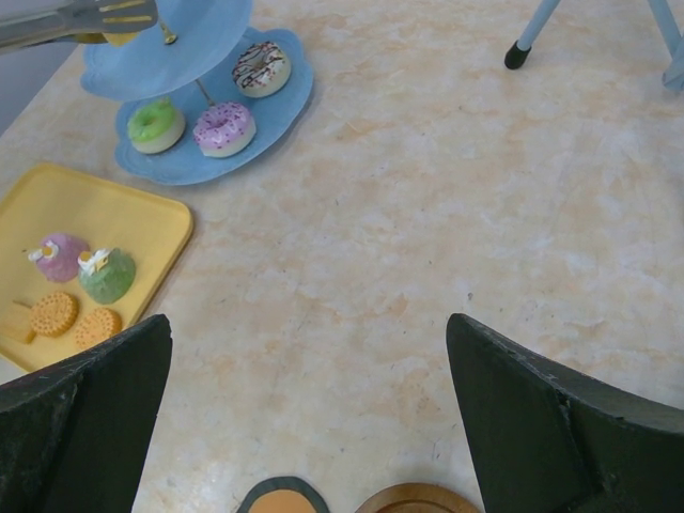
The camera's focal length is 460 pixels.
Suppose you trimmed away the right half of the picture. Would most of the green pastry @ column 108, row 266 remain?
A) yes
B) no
A
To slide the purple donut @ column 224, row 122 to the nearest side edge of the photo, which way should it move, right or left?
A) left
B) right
A
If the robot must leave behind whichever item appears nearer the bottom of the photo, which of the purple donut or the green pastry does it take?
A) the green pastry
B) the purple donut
B
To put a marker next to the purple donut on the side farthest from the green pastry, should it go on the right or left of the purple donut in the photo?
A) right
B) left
A
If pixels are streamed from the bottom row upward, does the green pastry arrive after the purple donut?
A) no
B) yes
A
